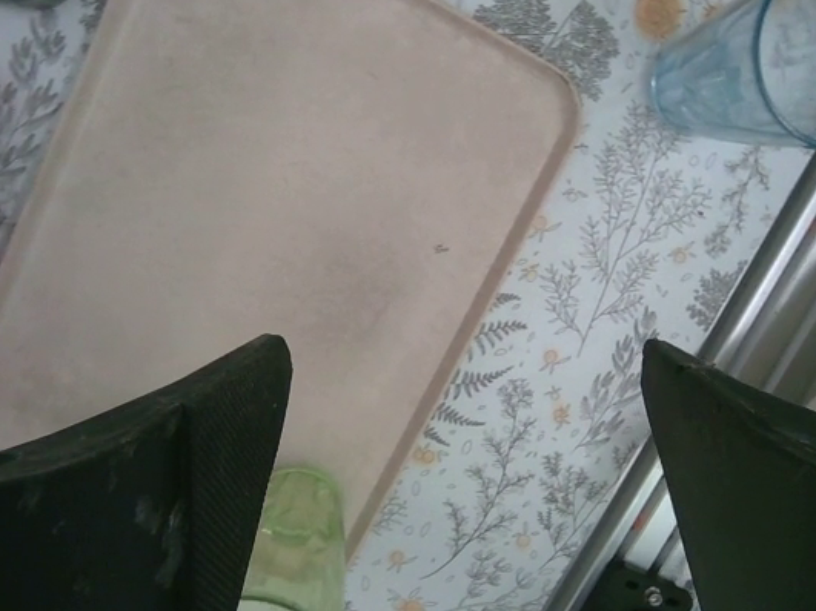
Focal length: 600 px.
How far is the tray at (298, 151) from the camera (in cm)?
35.4
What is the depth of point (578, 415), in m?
0.408
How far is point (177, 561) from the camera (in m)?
0.092
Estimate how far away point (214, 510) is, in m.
0.105
